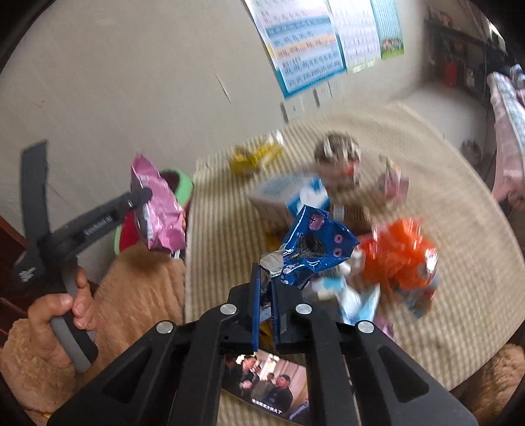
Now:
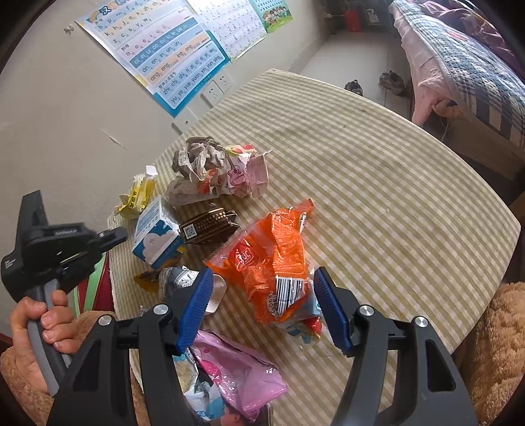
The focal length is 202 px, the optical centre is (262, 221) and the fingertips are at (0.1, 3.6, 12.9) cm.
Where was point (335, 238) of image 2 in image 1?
[441, 262]
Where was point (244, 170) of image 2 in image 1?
[398, 183]
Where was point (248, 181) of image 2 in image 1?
[397, 193]
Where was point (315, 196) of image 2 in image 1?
[433, 226]
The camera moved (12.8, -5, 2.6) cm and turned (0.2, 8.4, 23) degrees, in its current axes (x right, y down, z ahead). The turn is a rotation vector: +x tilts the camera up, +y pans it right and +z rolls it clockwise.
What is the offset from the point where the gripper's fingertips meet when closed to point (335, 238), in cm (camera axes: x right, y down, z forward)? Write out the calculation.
Same point in image 1: (441, 262)
Lens distortion: too large to triangulate
Estimated depth ≈ 17.8 cm
Right of the camera ≈ 6.7 cm
Down from the camera ≈ 1.6 cm
From the fingertips = (right, down, depth) - fingertips = (6.7, 1.6, 17.8) - (0.1, 3.6, 12.9) = (6.6, -2.0, 4.9) cm
Between the fingers? no
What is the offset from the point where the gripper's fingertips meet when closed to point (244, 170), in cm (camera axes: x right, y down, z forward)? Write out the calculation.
Same point in image 1: (398, 183)
Lens distortion: too large to triangulate
Estimated depth ≈ 20.9 cm
Right of the camera = (x - centre x) · depth / focal length = (244 - 262) · 20.9 / 202 = -1.9 cm
Down from the camera = (y - centre y) · depth / focal length = (170 - 221) · 20.9 / 202 = -5.3 cm
From the fingertips = (right, down, depth) - fingertips = (-1.9, -5.3, 20.9) - (0.1, 3.6, 12.9) = (-2.0, -8.9, 8.0) cm
Between the fingers? no
